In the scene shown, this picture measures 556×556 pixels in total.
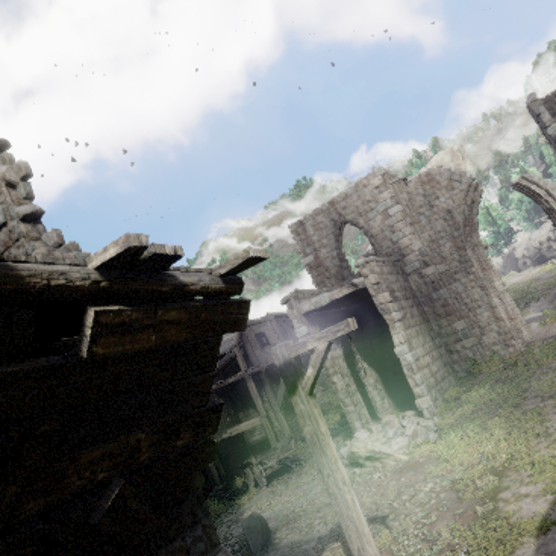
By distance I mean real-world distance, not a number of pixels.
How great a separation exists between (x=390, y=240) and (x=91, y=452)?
69.1ft

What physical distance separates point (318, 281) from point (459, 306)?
7.18 m

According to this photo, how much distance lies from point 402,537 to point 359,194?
17.4 metres

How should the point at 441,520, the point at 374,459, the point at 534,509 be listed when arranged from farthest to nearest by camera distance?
the point at 374,459, the point at 441,520, the point at 534,509

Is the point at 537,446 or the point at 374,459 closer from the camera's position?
the point at 537,446

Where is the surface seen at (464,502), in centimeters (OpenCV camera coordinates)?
(409, 496, 1089)

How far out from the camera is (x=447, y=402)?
19358mm

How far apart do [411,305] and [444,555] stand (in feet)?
45.6

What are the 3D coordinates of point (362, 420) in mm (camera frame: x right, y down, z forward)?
(3498, 5943, 20358)

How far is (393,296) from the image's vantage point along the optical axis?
67.8 ft

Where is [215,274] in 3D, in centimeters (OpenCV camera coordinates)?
(-79, -3, 606)

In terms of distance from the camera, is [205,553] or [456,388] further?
[456,388]

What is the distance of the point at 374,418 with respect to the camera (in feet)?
78.3

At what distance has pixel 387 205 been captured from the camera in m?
24.1

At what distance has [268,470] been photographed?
866 inches

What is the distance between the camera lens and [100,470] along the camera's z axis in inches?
194

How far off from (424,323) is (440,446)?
365 inches

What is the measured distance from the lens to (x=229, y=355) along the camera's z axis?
28491 millimetres

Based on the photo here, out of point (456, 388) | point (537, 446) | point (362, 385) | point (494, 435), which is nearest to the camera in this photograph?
point (537, 446)

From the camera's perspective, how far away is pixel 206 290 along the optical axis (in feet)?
19.0

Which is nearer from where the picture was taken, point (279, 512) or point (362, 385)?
point (279, 512)

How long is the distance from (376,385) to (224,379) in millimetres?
9737

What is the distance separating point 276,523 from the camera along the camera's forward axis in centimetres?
1562
